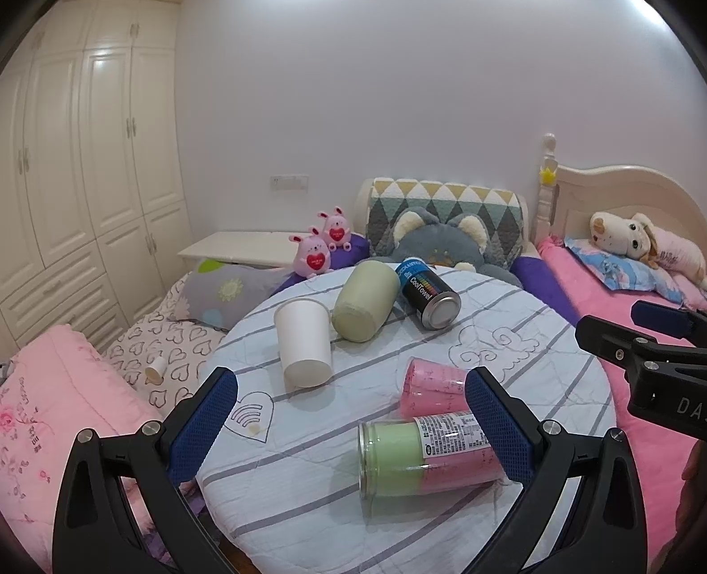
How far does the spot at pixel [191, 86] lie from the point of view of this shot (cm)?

About 123.1 centimeters

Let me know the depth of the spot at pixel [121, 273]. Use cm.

About 127.7 centimeters

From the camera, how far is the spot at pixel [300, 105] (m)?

About 1.162 meters

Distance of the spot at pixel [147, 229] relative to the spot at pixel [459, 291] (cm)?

About 187.5 centimeters

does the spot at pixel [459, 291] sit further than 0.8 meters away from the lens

No

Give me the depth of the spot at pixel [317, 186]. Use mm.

About 1366 millimeters

